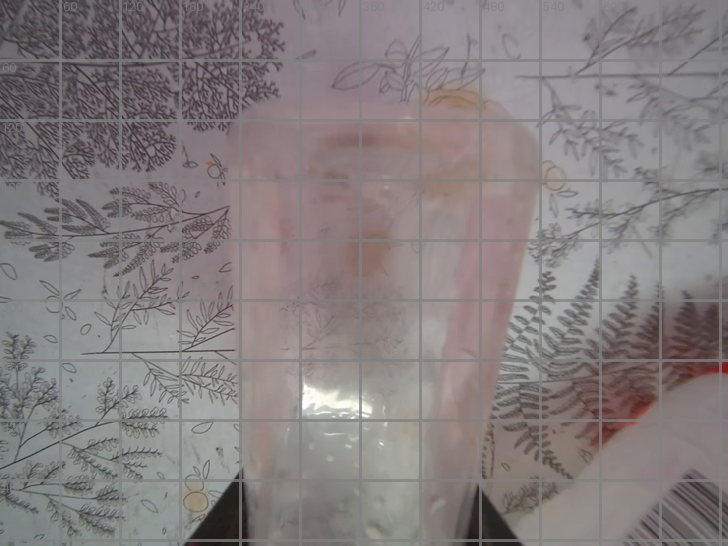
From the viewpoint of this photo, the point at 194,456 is 14.7 cm away.
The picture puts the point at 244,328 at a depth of 14.0 cm.
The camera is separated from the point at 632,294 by 14.1 cm.
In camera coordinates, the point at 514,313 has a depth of 14.1 cm.
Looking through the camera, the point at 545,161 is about 13.5 cm away.
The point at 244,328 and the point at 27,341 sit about 10.5 cm from each other.
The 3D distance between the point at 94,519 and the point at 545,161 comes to 27.3 cm.
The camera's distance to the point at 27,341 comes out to 14.1 cm.
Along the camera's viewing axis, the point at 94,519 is 15.0 cm out.
